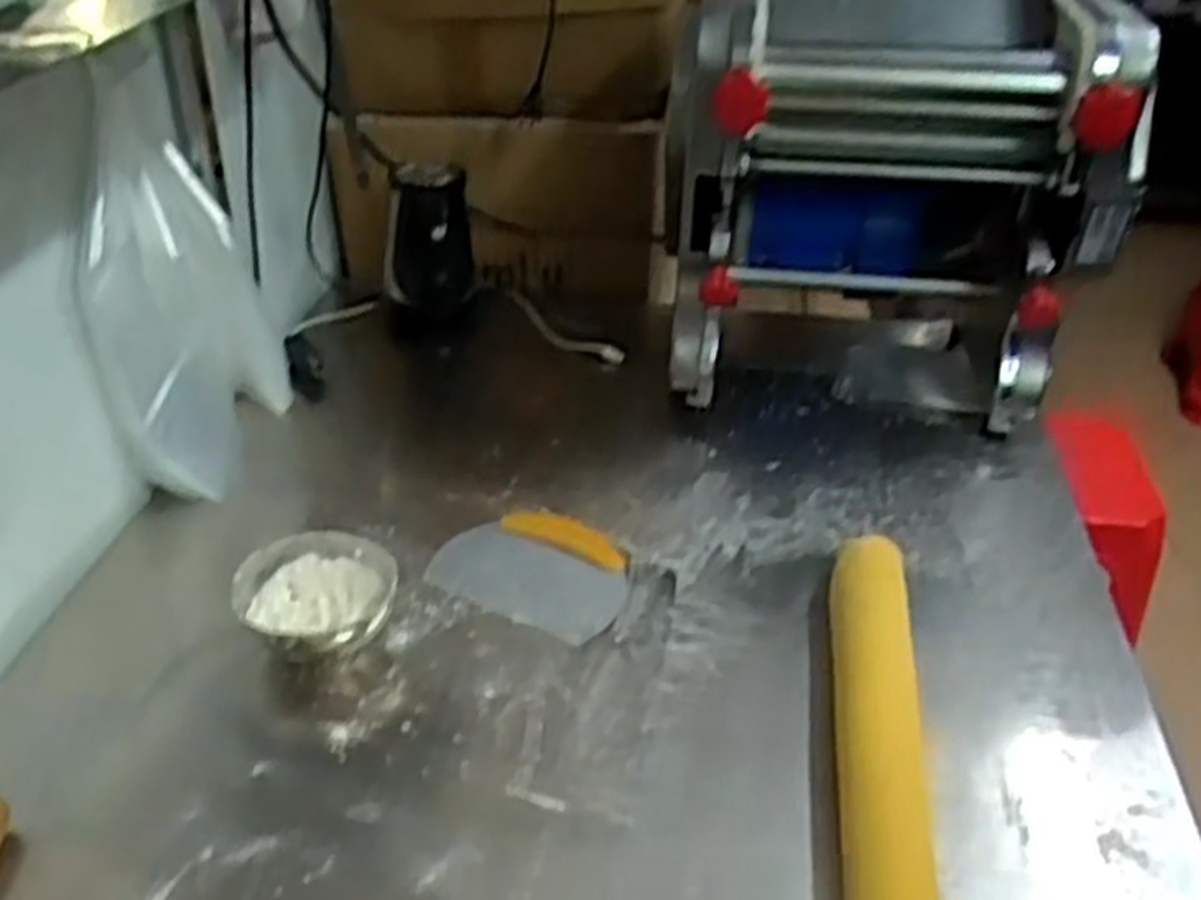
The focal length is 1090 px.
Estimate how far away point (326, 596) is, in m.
0.761
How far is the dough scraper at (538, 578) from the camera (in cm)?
85.5
